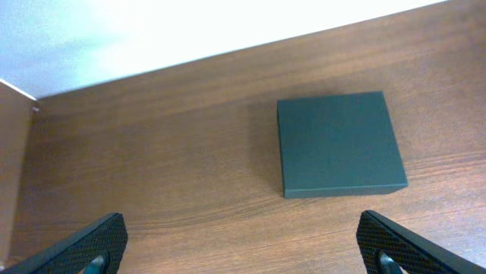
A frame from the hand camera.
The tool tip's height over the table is 0.418 m.
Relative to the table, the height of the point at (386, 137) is 0.084 m.
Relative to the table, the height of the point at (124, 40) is 0.109 m.
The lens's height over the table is 0.518 m.
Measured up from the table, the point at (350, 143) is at 0.085 m.
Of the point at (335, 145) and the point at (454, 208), the point at (335, 145) is higher.
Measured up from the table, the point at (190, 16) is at 0.130 m.
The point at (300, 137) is 0.086 m above the table.
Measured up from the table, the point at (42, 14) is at 0.213 m.
